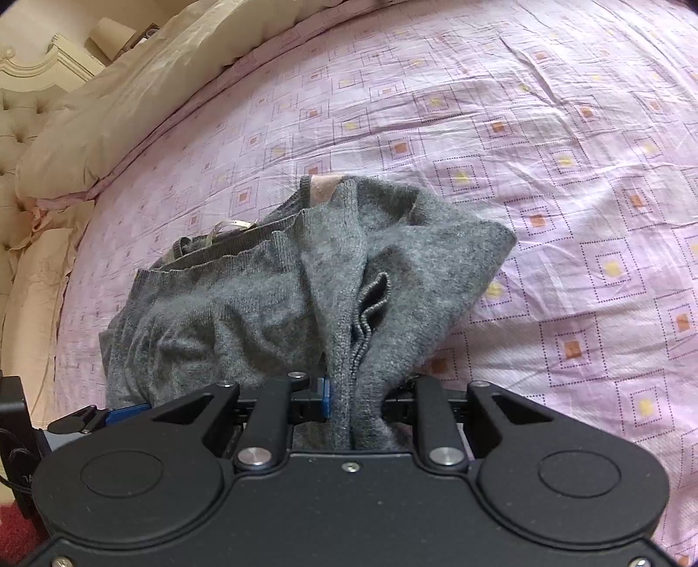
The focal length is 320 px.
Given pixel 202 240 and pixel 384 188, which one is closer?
pixel 384 188

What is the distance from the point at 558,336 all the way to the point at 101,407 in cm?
51.5

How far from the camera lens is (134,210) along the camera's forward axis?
44.4cm

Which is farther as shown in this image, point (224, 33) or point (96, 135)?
point (96, 135)

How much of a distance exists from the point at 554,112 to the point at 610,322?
0.167m

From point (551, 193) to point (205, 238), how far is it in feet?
0.967

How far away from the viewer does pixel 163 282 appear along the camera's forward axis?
0.303 metres

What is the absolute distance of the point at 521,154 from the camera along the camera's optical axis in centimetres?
19.8

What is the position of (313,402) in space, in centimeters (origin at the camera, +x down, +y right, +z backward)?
(3.5, -1.2, -9.4)

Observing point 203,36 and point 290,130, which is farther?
point 203,36

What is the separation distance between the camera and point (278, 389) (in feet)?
0.292

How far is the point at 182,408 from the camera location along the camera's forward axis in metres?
0.076

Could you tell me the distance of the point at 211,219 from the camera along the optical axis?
1.055ft

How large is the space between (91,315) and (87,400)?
0.142 m

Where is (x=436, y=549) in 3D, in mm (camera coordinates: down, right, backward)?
(39, 12, -35)

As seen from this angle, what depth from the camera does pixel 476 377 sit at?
0.563 ft

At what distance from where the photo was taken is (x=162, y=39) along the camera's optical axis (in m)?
0.645

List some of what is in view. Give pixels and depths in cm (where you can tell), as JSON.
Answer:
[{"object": "tufted headboard", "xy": [18, 122]}, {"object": "sweater", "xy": [349, 271], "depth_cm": 15.9}, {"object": "bedsheet", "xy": [567, 196], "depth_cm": 17.5}]
